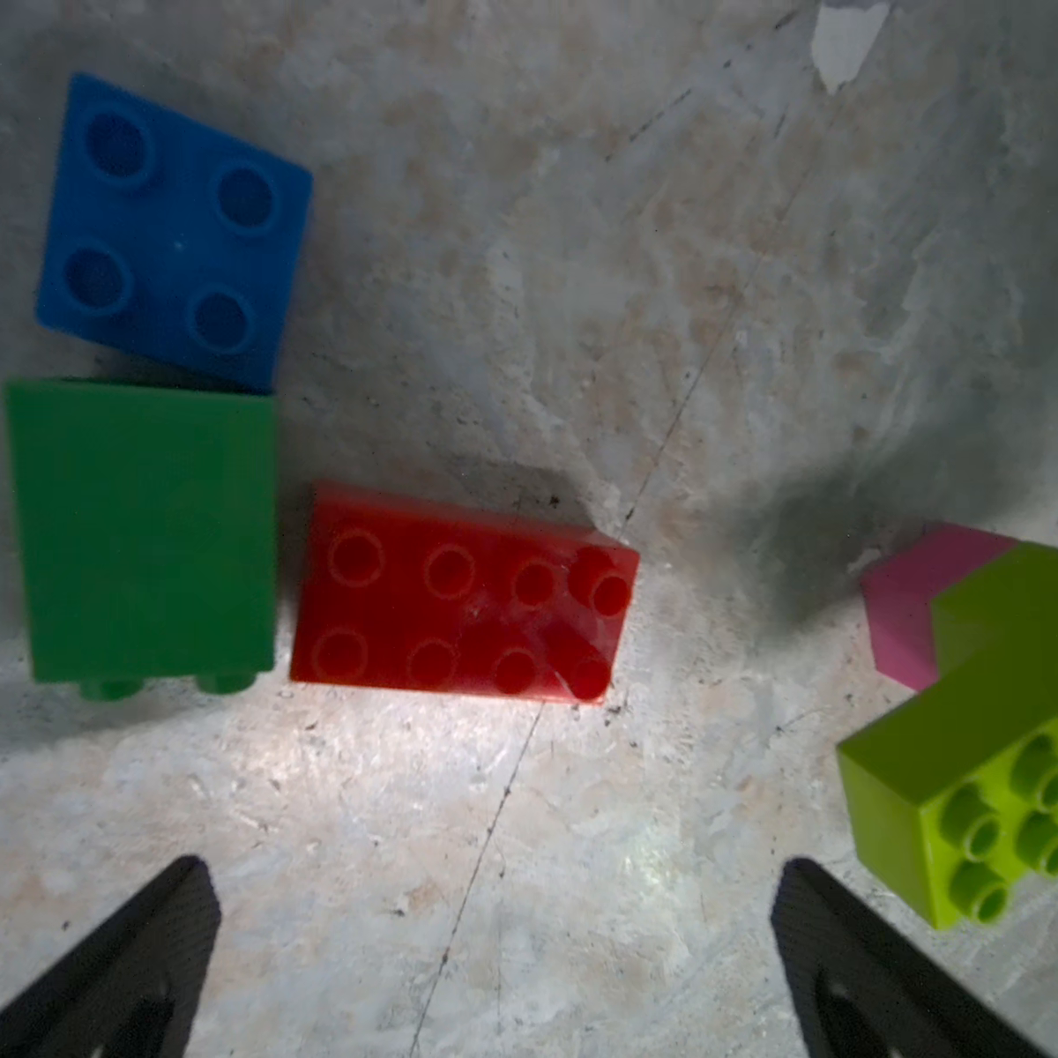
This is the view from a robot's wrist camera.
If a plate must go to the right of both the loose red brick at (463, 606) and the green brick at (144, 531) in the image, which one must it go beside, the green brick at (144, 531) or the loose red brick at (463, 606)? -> the loose red brick
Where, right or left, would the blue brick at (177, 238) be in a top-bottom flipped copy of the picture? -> left
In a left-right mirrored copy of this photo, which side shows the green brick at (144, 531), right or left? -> right
